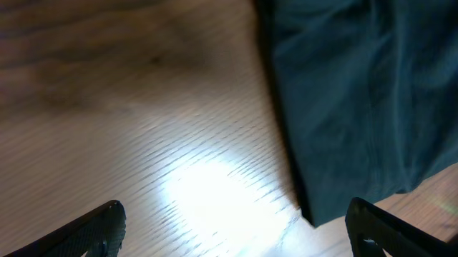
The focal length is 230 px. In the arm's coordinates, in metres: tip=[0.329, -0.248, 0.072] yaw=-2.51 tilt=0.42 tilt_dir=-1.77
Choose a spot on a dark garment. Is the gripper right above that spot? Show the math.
Dark garment: pixel (363, 53)
Where the gripper would land: (195, 156)
Error right in the image ≈ 0.143 m
Error up in the image ≈ 0.080 m
Image right, in the arm's axes = (cos(yaw), sin(yaw)) = (cos(-2.51), sin(-2.51)) = (-0.807, -0.590)
Image up, in the arm's axes = (-sin(yaw), cos(yaw)) = (0.590, -0.807)
Move = error right × image right + error up × image up = 0.143 × (-0.807, -0.590) + 0.080 × (0.590, -0.807) = (-0.068, -0.149) m
New position = tip + move = (0.329, -0.248) + (-0.068, -0.149) = (0.261, -0.397) m
Distance to move = √((-0.068)² + (-0.149)²) = 0.164 m
Lined up (within 0.02 m)? 0.164 ≥ 0.02, so no
